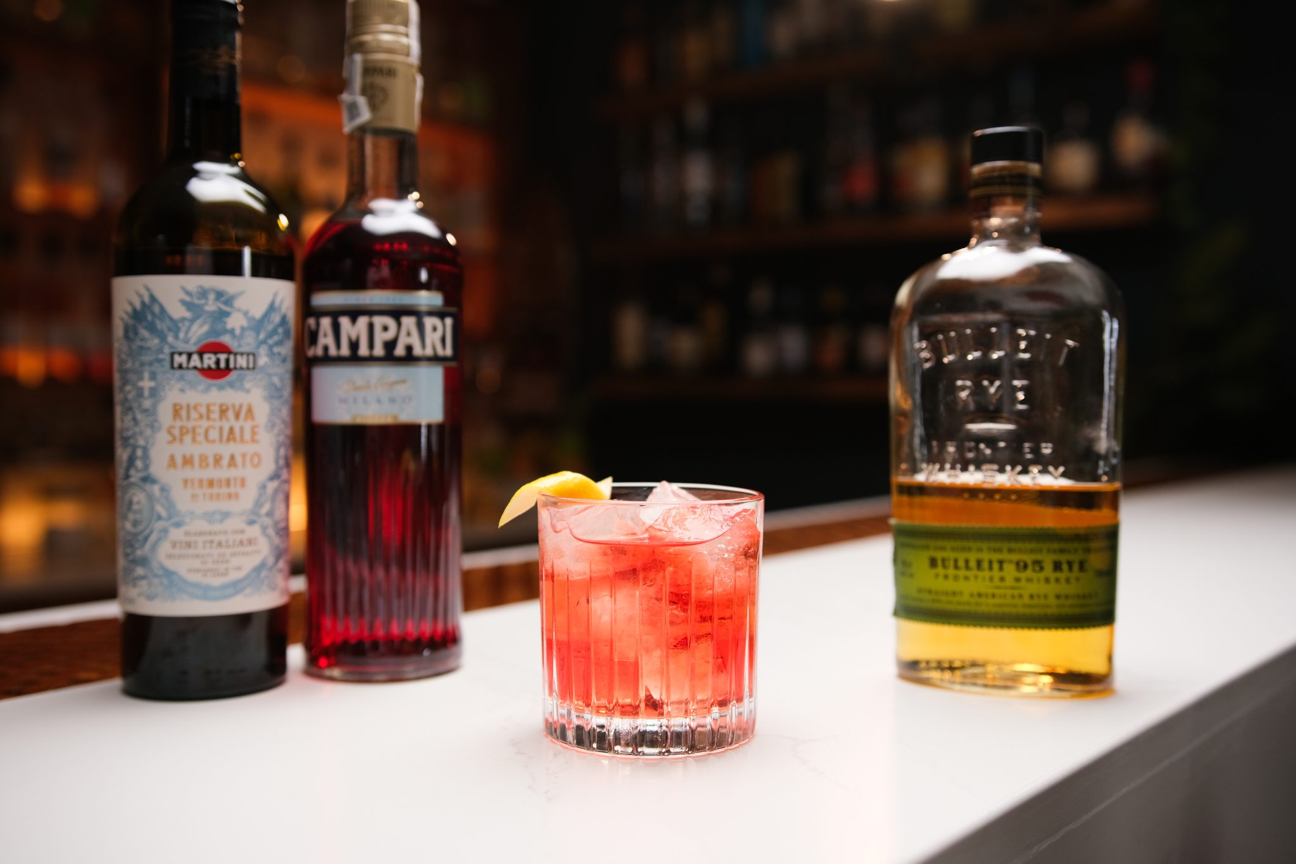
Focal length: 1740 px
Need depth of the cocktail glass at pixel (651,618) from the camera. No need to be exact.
62 centimetres
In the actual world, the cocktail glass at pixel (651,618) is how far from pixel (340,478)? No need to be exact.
17 centimetres
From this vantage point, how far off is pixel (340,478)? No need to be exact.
72 centimetres
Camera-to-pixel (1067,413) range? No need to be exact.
72 centimetres
